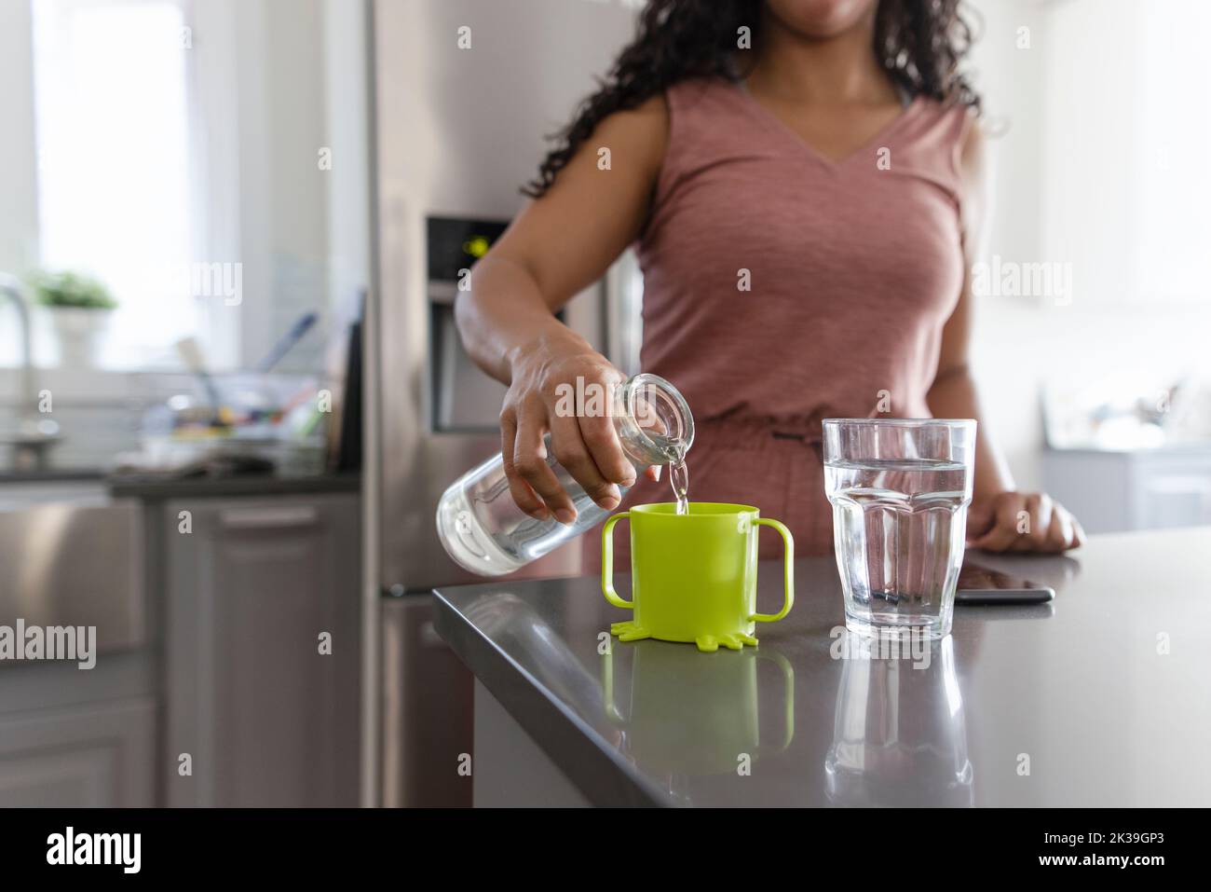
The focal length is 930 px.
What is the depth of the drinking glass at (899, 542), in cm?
61.0
